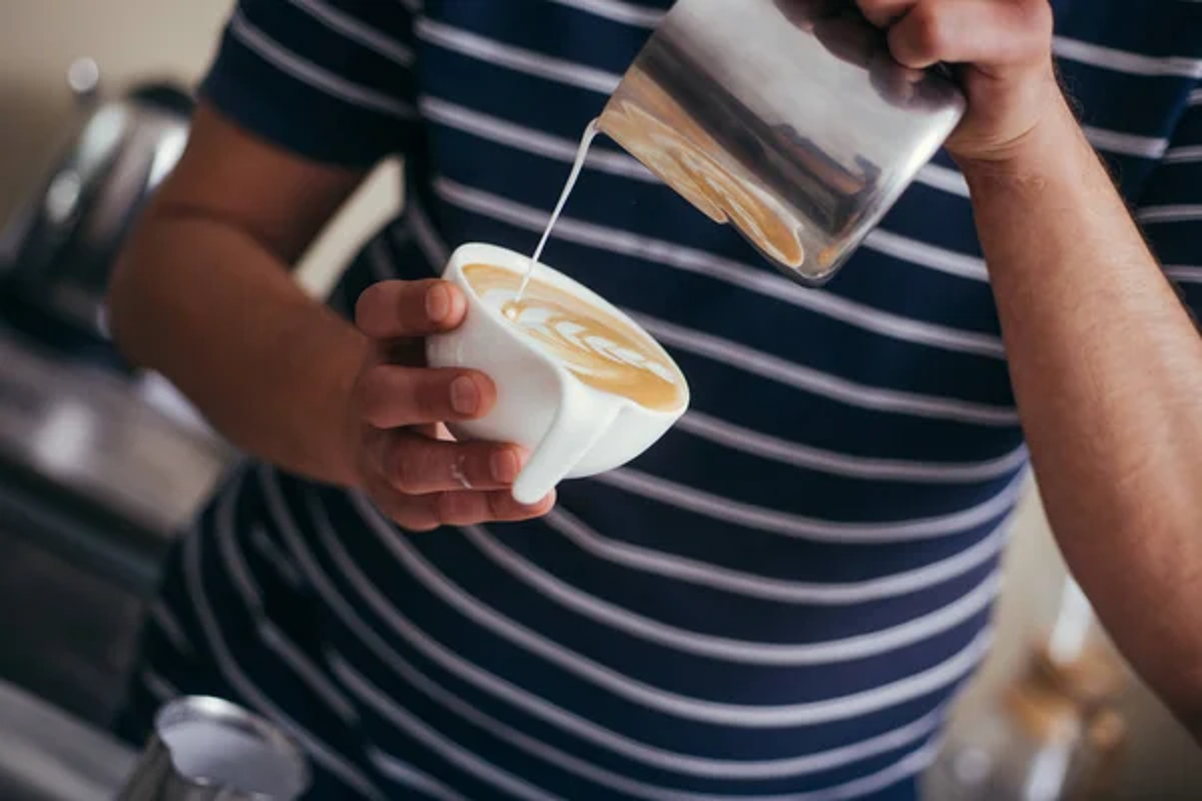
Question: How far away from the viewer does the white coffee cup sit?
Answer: 74.5 cm.

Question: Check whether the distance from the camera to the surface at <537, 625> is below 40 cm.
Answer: no

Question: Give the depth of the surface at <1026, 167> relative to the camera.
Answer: It's 79.9 cm away.

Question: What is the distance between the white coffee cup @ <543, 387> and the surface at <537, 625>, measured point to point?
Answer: Roughly 27.4 cm.

